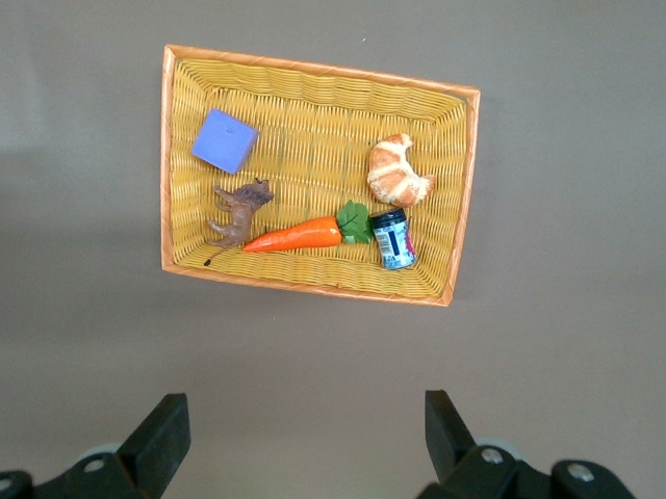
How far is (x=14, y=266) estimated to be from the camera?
0.594m

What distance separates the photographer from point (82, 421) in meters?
0.638

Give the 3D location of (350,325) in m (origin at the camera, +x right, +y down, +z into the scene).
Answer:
(0.023, 0.114, 0.616)

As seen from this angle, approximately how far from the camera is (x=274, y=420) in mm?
641

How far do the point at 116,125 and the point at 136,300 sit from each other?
10.11 inches

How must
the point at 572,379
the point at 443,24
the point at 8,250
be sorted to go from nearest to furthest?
the point at 443,24, the point at 8,250, the point at 572,379

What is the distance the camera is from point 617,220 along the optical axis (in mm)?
591

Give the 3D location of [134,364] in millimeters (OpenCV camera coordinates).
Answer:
(-312, 177, 623)

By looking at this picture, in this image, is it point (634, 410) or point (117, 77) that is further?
point (634, 410)

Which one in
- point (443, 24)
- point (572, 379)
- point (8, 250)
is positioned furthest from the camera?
point (572, 379)

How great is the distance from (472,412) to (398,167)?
41.0cm

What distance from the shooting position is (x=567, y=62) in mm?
552

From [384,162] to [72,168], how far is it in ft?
1.455

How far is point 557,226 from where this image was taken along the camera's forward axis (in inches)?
23.31

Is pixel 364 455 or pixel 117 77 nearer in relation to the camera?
pixel 117 77

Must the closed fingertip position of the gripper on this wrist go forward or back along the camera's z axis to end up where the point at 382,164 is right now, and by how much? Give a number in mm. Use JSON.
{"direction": "forward", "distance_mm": 369}

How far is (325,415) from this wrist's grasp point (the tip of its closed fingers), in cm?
51.8

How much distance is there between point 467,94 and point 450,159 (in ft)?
0.277

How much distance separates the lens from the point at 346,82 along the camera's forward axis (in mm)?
502

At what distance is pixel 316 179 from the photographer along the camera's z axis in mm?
574

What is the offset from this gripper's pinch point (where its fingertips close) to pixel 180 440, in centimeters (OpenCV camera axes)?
(-4.4, 0.7, -2.3)

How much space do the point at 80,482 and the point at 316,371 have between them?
0.549 meters

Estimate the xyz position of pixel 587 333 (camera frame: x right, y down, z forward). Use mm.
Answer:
(393, 128, 622)

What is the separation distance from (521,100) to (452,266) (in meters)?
0.256

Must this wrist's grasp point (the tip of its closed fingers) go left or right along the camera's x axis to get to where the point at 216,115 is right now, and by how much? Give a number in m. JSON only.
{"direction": "left", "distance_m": 0.136}

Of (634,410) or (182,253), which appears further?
(634,410)

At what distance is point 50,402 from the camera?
632 mm
